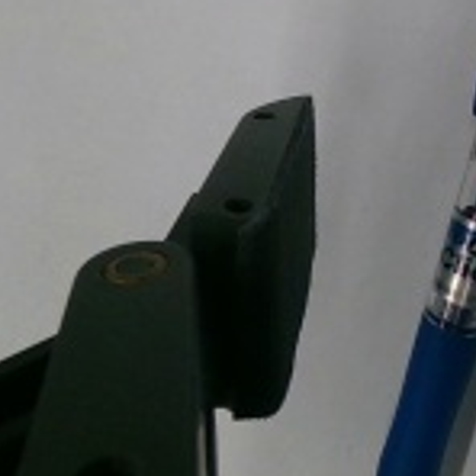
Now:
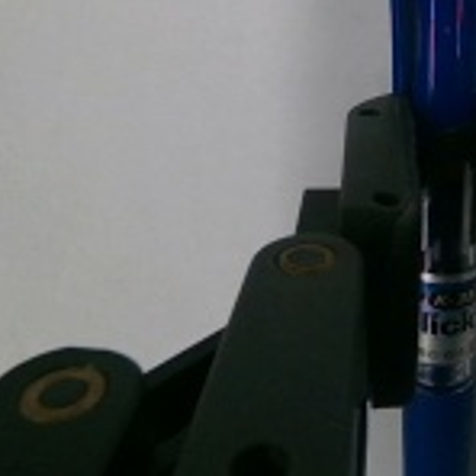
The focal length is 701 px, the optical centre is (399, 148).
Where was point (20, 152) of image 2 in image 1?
[83, 78]
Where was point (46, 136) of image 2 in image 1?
[112, 64]
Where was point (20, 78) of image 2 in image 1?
[95, 6]
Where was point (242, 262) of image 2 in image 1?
hidden
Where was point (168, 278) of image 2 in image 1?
hidden
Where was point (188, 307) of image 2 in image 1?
hidden
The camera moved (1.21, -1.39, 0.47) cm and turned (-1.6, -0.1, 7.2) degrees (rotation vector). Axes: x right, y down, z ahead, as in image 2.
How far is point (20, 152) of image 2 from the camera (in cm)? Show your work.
In image 1: (83, 78)
Lens distortion: small
Corrected for the turn = (83, 78) rotated by (1.6, 0.1, -7.2) degrees = (76, 98)
Shift in x = 76 − 20 = 56 px
Pixels from centre = 76 − 399 = -323 px
Depth = (focal length × move right − pixels from centre × move ahead) / shift = (701 × 1.21 − (-323) × 0.47) / 56 = (848.21 − (-151.81)) / 56 = 1000.02 / 56 = 17.9 cm
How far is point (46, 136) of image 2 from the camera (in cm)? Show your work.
In image 1: (112, 64)
Lens distortion: small
Corrected for the turn = (112, 64) rotated by (1.6, 0.1, -7.2) degrees = (103, 81)
Shift in x = 103 − 46 = 57 px
Pixels from centre = 103 − 399 = -296 px
Depth = (focal length × move right − pixels from centre × move ahead) / shift = (701 × 1.21 − (-296) × 0.47) / 57 = (848.21 − (-139.12)) / 57 = 987.33 / 57 = 17.3 cm
